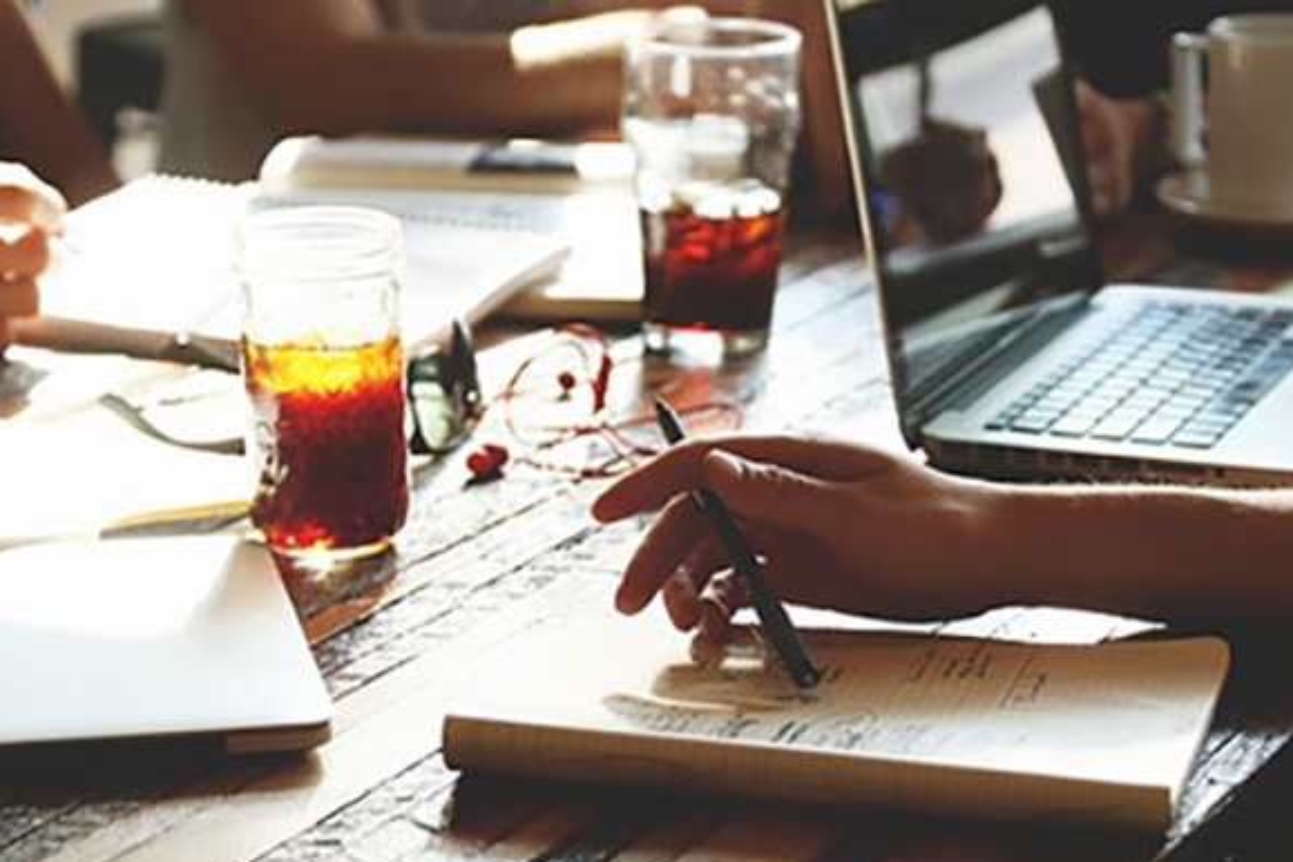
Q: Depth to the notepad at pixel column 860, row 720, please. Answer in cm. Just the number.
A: 121.4
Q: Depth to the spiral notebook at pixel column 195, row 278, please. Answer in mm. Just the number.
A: 1702
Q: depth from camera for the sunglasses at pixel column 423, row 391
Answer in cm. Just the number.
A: 151.2
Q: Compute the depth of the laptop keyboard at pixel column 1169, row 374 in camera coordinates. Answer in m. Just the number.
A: 1.589
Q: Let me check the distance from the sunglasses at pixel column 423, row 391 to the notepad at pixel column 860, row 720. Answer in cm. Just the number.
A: 35.6
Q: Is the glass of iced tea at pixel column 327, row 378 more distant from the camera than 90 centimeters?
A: Yes
